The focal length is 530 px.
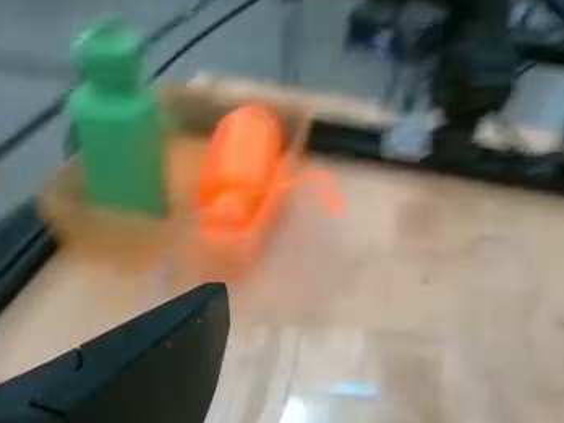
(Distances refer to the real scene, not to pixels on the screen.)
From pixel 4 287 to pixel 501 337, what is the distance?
0.402 metres

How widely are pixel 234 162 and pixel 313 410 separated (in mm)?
238

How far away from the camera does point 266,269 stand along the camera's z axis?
19.06 inches

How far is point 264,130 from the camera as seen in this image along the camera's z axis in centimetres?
56.1

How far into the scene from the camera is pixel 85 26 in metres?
3.390

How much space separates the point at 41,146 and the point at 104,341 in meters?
2.458

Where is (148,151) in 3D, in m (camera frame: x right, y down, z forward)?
(-0.110, -0.051, 0.462)

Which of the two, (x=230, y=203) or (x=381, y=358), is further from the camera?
(x=230, y=203)

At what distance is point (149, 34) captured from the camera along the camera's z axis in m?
3.280

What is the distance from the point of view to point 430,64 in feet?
2.139

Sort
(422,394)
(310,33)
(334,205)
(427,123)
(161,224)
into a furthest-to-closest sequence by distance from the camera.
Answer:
(310,33), (427,123), (334,205), (161,224), (422,394)

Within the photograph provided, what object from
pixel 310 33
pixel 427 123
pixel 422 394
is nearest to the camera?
pixel 422 394

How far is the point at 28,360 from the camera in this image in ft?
1.331

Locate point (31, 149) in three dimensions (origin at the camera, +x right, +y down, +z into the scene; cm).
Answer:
(-100.9, -25.3, 230.2)

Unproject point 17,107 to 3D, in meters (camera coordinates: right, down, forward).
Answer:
(-1.185, -0.472, 2.557)

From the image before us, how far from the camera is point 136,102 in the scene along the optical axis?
0.439 meters

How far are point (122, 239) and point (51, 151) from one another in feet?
6.574

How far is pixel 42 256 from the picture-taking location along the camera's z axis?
1.580 ft

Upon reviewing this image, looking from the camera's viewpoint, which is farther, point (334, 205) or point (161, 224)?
point (334, 205)

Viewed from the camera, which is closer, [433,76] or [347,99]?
[433,76]

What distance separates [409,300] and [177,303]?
0.388 m

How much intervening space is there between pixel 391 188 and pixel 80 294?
0.333 m

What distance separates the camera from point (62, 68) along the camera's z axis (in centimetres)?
290.8
